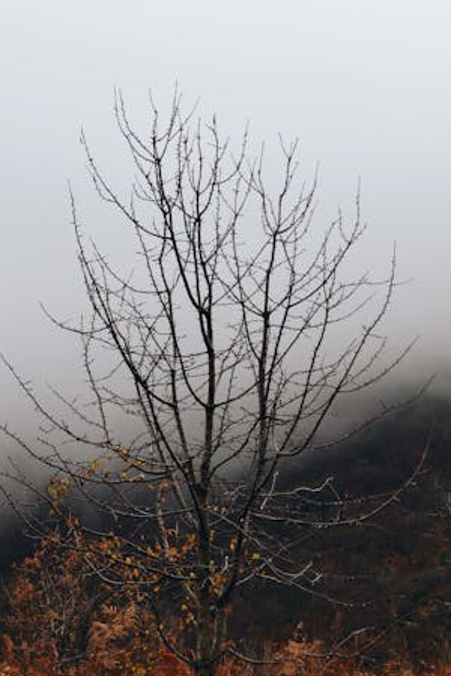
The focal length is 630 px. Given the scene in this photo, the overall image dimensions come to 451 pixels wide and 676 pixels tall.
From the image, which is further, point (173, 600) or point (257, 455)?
point (173, 600)

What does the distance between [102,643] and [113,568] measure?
2292 mm

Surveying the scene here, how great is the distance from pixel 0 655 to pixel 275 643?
4541 millimetres

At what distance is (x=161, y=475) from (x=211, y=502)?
0.81 metres

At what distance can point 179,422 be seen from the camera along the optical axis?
4.93 metres

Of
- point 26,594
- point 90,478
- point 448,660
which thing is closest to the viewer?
point 90,478

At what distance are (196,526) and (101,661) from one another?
2428mm

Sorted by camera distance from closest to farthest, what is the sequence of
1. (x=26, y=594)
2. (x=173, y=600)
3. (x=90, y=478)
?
(x=90, y=478), (x=173, y=600), (x=26, y=594)

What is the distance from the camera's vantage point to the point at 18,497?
537cm

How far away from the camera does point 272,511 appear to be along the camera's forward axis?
5.90m

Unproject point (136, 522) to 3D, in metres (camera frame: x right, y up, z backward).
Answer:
(-0.85, -1.78, -5.94)

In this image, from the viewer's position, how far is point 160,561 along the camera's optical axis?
5003mm

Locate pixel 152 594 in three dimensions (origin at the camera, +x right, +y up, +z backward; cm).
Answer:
(-57, -203, -493)

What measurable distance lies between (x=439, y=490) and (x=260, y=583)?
13.1m

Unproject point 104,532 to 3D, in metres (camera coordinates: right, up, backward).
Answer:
(-0.94, -1.55, -4.90)

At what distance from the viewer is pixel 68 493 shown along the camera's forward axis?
513 cm

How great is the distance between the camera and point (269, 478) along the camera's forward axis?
5463 mm

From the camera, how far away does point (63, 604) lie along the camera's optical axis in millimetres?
22187

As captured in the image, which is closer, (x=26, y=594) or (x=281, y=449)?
(x=281, y=449)

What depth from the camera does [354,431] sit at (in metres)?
5.36

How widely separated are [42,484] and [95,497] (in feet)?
5.54

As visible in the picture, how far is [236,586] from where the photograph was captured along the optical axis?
492cm

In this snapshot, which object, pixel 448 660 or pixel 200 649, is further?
pixel 448 660
